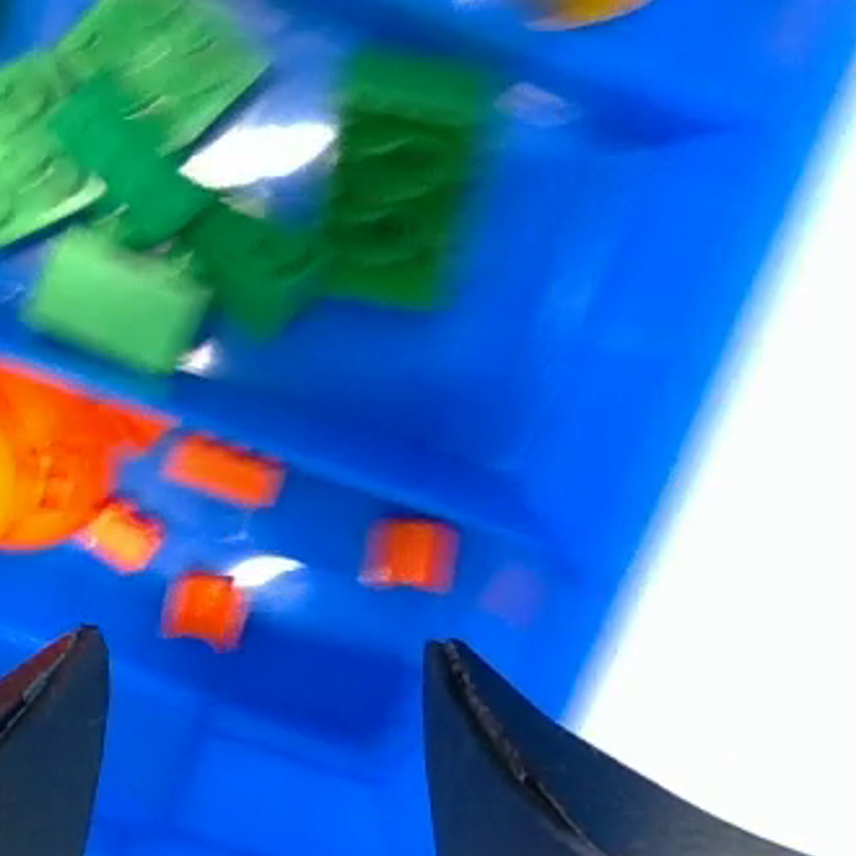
- From the middle of the image, which direction, left or right, should a sideways sweep go so that it meets the tiny orange plastic brick near <211, 465> on its way to the border?
- left
- If we keep only the pixel columns to the right of the small square orange plastic brick near <413, 553>'s center, is the tiny orange plastic brick near <211, 465>'s center kept?
- no
